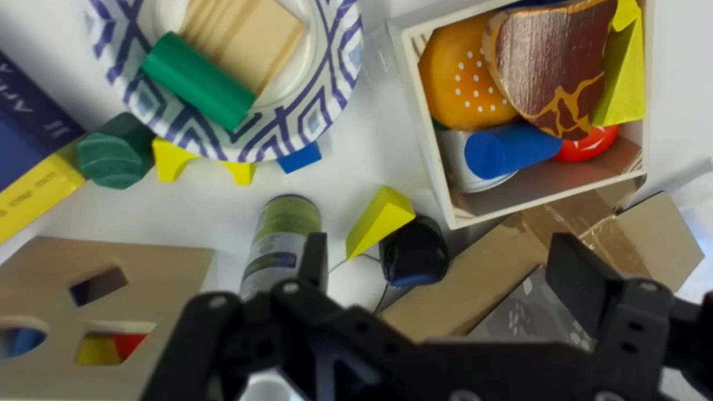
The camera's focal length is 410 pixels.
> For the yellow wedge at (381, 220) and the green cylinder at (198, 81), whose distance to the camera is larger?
The yellow wedge is more distant.
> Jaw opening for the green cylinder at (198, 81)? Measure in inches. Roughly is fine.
Looks like 1 inch.
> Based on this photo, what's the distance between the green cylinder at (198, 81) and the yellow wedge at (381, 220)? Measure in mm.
It comes to 148 millimeters.
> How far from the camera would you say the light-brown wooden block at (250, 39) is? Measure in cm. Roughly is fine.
Roughly 26 centimeters from the viewpoint.
